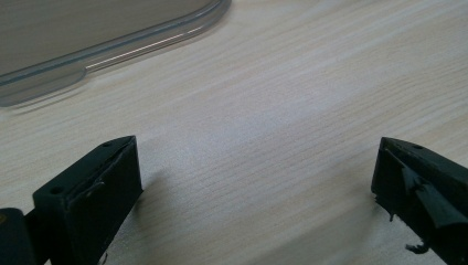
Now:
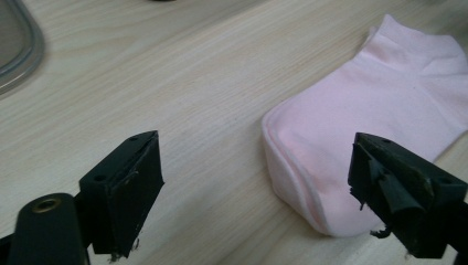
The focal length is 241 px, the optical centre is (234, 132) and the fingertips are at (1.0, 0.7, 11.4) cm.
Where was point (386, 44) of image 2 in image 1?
out of view
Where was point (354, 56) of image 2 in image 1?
out of view
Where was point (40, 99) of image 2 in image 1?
[229, 47]
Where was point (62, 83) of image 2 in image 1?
[249, 33]
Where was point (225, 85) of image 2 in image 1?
[440, 59]
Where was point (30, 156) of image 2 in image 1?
[227, 102]
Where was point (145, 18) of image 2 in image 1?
out of view
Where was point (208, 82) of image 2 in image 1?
[416, 53]
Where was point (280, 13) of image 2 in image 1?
out of view
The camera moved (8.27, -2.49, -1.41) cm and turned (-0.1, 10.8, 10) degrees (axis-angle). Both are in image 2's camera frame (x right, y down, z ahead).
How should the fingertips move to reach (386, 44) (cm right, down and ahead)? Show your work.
In image 1: out of view, so can't triangulate
Depth ≈ 18.1 cm
Right of the camera ≈ 11.6 cm
Down from the camera ≈ -6.7 cm
From the fingertips = (right, down, depth) - fingertips = (11.6, -6.7, 18.1) - (1.0, 0.7, 11.4) = (10.6, -7.4, 6.7) cm
Would closing now pinch that exact spot? no
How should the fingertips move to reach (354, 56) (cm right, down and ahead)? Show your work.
In image 1: out of view, so can't triangulate
Depth ≈ 18.1 cm
Right of the camera ≈ 9.2 cm
Down from the camera ≈ -5.8 cm
From the fingertips = (right, down, depth) - fingertips = (9.2, -5.8, 18.1) - (1.0, 0.7, 11.4) = (8.2, -6.5, 6.7) cm
Would closing now pinch that exact spot? no
